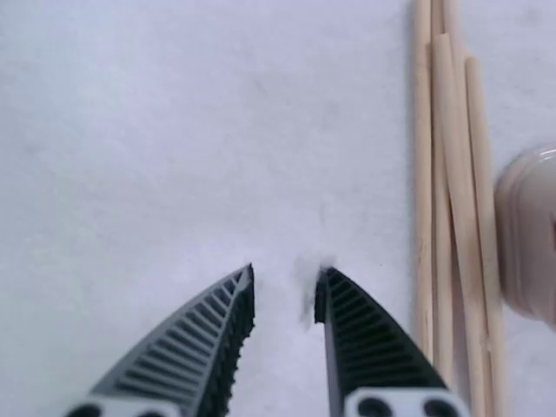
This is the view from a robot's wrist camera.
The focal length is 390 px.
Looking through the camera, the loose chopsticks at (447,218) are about 0.16 metres away.
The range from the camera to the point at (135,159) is 0.16 metres.
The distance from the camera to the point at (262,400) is 0.18 metres.
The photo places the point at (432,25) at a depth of 0.14 metres.
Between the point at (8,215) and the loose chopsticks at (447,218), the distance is 0.18 metres.
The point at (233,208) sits 0.16 metres from the camera.
